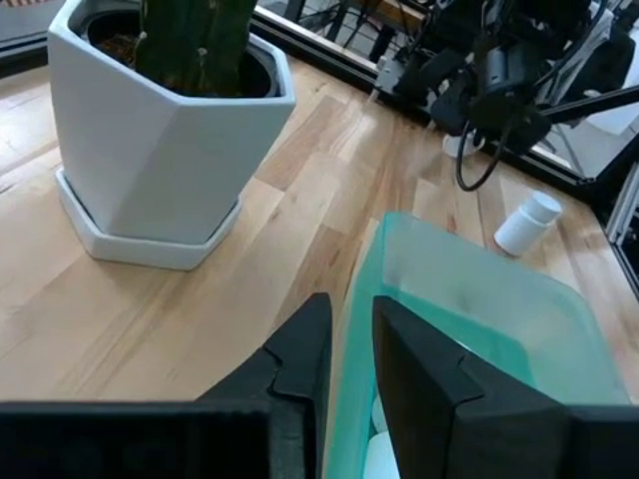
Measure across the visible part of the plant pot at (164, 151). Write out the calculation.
True span: about 11.4 cm
Opposite edges: (54, 113), (254, 169)
Span in pixels = sqrt((254 - 54)^2 + (169 - 113)^2) = 208 px
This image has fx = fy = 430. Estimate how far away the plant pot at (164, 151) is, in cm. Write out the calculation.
Distance = focal length * true span / span in pixels = 430 * 11.4 / 208 = 23.6 cm
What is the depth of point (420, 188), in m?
0.542
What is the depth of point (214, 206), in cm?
28.1
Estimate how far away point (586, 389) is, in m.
0.318
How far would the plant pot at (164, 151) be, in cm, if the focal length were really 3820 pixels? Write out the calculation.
Distance = focal length * true span / span in pixels = 3820 * 11.4 / 208 = 209.4 cm
